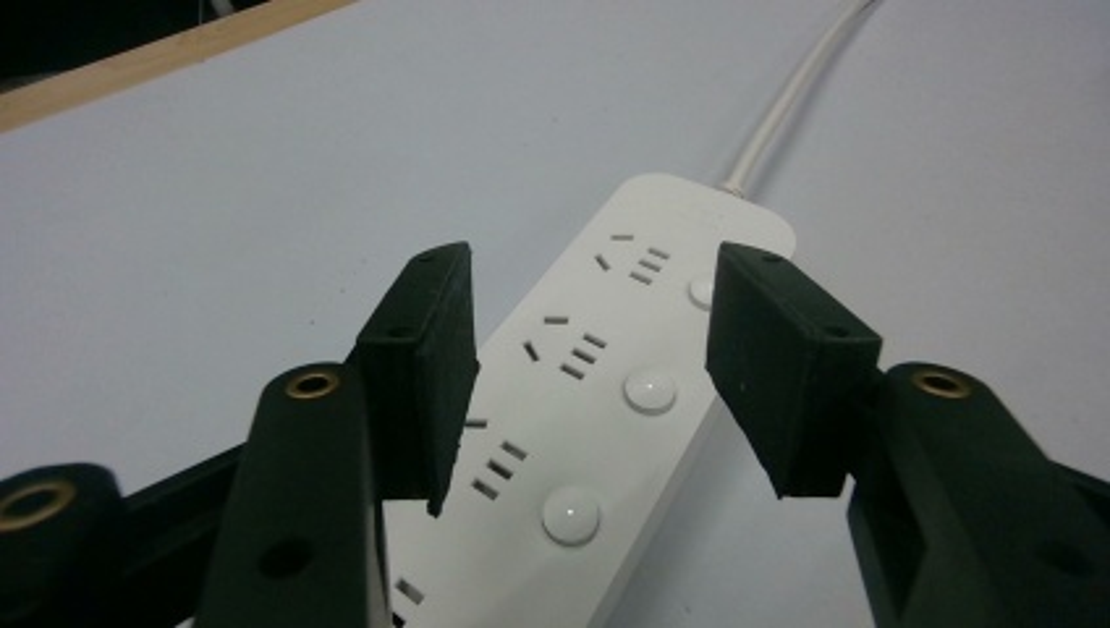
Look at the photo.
Operator: Compute the depth of the power strip in camera coordinates. Give it in inches.
Robot: roughly 6.4 inches
Operator: What's the minimum gripper opening that fits around the round button at <572, 511>? Give it in inches.
Robot: roughly 0.6 inches
